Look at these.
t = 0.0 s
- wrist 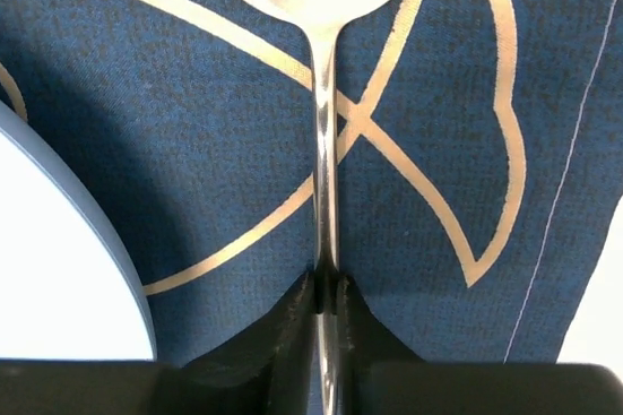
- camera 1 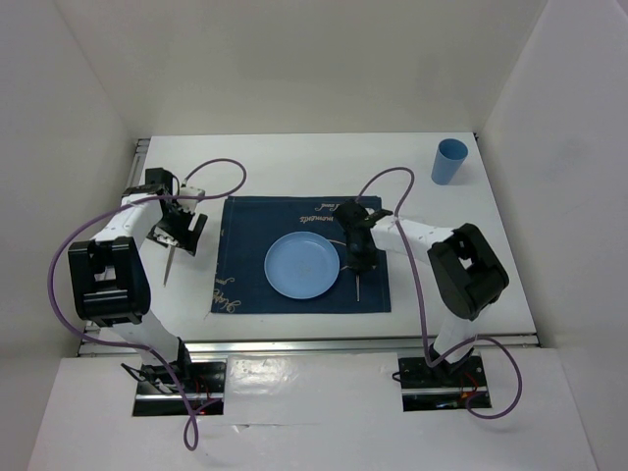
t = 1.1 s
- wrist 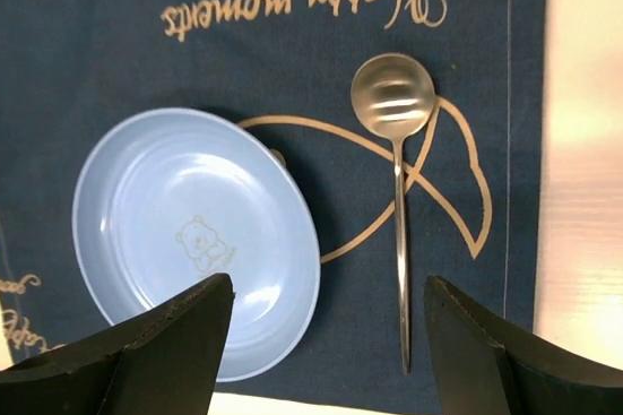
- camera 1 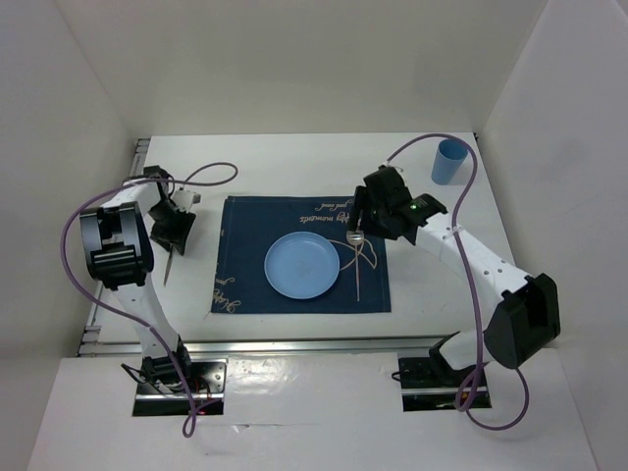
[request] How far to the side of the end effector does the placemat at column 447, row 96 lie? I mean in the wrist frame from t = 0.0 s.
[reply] Right by 3.2cm
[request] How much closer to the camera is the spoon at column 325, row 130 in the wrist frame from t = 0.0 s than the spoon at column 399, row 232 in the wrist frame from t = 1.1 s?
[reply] 17.3cm
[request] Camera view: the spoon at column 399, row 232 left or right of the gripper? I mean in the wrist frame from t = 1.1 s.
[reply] Right
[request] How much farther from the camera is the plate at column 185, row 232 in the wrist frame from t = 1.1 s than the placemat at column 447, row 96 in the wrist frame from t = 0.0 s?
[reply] 22.4cm
